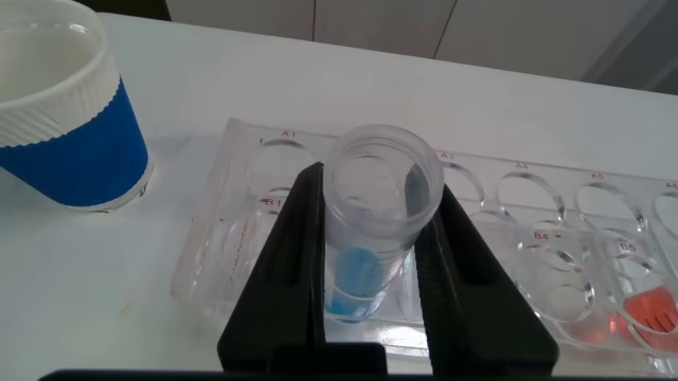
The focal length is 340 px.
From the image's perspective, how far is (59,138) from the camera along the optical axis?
145mm

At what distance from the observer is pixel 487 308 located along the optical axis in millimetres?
72

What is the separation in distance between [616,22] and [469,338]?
91.7 cm

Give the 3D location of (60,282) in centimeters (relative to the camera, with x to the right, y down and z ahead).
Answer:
(-14.2, 4.9, 17.7)

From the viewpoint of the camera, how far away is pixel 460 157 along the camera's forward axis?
0.161m

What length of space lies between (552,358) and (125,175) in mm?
206

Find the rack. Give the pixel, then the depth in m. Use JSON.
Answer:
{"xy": [229, 229], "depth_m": 0.137}

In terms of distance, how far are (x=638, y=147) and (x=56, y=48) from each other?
386mm

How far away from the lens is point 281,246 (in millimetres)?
88

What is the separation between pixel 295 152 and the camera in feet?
0.498

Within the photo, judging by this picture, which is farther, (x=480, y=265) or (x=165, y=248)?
(x=165, y=248)

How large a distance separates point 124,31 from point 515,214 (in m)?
0.330

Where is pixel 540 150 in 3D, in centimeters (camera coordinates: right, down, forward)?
(15.8, -2.9, 25.9)

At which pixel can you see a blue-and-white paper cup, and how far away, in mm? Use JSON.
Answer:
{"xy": [64, 116], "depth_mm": 139}

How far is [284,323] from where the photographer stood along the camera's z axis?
0.225 feet

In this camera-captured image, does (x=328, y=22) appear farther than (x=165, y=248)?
Yes

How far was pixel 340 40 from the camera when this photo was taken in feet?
3.474

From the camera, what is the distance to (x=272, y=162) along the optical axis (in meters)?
0.149
